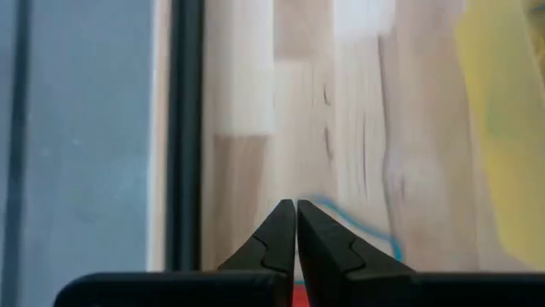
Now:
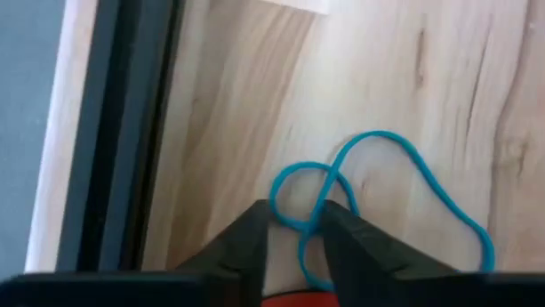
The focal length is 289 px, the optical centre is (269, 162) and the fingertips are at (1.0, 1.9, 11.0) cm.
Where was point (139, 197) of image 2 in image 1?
[196, 242]
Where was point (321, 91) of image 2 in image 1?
[278, 171]
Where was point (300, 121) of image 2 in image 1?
[270, 187]
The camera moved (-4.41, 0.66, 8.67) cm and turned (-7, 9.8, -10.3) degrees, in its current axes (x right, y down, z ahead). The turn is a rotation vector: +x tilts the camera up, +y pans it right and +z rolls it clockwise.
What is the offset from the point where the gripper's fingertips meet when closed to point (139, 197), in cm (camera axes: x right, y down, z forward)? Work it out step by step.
Same point in image 1: (196, 242)
Lens distortion: small
Without the rotation = (196, 242) rotated by (7, -9.8, 10.3) degrees = (132, 190)
Disparity in x = 132 - 139 = -7 px, too small to triangulate
Estimated depth: about 9.1 cm
Right of the camera = (x - centre x) * depth / focal length = (139 - 269) * 9.1 / 289 = -4.1 cm
Down from the camera = (y - centre y) * depth / focal length = (197 - 162) * 9.1 / 289 = 1.1 cm
Offset = (right, down, depth) - fingertips = (-4.1, 1.1, 9.1) - (1.0, 1.9, 11.0) = (-5.1, -0.8, -1.9) cm
Would closing now pinch that exact spot? no
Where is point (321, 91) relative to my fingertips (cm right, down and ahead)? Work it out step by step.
Same point in image 1: (278, 171)
Lens distortion: small
Without the rotation = (278, 171) rotated by (7, -9.8, 10.3) degrees = (230, 133)
Disparity in x = 230 - 321 = -91 px
Pixels from centre = 230 - 269 = -39 px
Depth = (focal length * move right - pixels from centre * move ahead) / disparity = (289 * (-4.41) - (-39) * 8.67) / (-91) = (-1274.49 - (-338.13)) / (-91) = -936.36 / (-91) = 10.3 cm
Right of the camera = (x - centre x) * depth / focal length = (321 - 269) * 10.3 / 289 = 1.9 cm
Down from the camera = (y - centre y) * depth / focal length = (91 - 162) * 10.3 / 289 = -2.5 cm
Offset = (right, down, depth) - fingertips = (1.9, -2.5, 10.3) - (1.0, 1.9, 11.0) = (0.9, -4.4, -0.7) cm
Would closing now pinch that exact spot? no
